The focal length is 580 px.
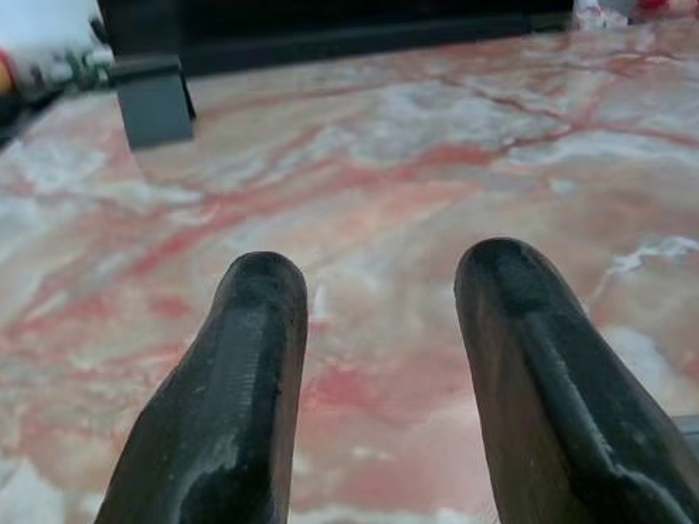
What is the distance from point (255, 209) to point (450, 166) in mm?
155

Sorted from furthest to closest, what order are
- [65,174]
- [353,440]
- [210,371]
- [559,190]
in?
[65,174] > [559,190] > [353,440] > [210,371]

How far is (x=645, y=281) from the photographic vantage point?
1.025ft

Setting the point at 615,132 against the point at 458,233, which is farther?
the point at 615,132

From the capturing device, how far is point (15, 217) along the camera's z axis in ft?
1.547

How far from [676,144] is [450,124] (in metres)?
0.182

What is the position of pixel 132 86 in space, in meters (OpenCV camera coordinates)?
(-0.211, -0.171, 0.559)

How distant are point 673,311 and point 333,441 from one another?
181mm

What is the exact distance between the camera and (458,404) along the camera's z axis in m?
0.256

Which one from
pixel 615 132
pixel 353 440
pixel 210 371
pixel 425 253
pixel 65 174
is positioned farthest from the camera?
pixel 65 174

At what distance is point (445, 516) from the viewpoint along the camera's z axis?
21.3cm

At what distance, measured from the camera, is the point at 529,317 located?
0.078 metres

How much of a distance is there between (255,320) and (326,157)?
1.410 ft

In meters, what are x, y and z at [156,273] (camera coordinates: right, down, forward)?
(-0.123, 0.007, 0.371)

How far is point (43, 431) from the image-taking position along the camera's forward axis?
269 millimetres

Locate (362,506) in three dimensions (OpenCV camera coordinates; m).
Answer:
(0.005, 0.092, 0.220)

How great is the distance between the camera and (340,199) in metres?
0.428

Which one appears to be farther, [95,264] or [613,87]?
[613,87]

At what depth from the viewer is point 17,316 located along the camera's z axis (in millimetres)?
350

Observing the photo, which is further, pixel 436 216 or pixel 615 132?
pixel 615 132

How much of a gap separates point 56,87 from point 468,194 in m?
1.289

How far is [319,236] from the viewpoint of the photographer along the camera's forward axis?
38.7 centimetres

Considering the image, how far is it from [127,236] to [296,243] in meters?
0.131
